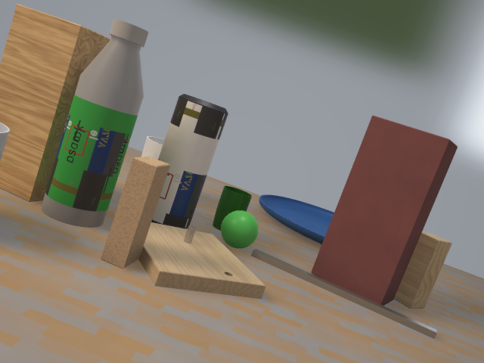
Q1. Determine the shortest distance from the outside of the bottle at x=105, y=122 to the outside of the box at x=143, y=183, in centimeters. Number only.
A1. 4.7

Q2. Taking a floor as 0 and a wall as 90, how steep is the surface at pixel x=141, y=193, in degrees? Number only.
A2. 90

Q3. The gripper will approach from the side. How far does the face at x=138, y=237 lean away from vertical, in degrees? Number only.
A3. 0

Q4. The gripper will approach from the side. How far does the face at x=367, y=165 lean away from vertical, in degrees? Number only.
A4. 0

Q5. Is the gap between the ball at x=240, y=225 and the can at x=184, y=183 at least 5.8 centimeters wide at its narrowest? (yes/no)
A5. No

